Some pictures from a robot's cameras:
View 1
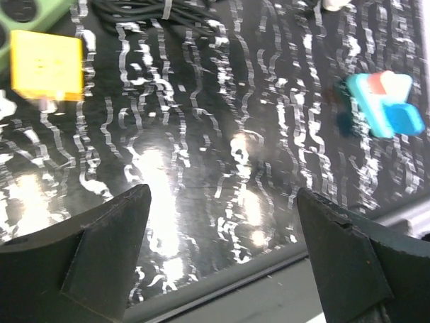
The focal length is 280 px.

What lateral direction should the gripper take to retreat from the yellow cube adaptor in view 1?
right
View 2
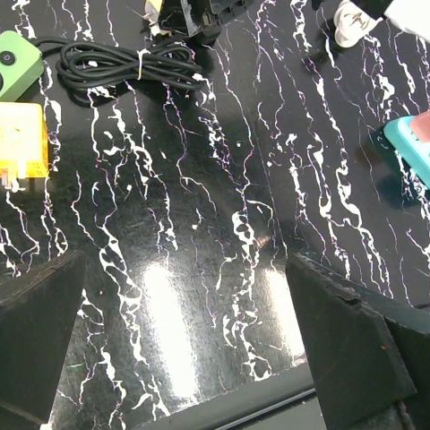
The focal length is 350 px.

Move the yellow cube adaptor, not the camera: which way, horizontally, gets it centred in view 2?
right
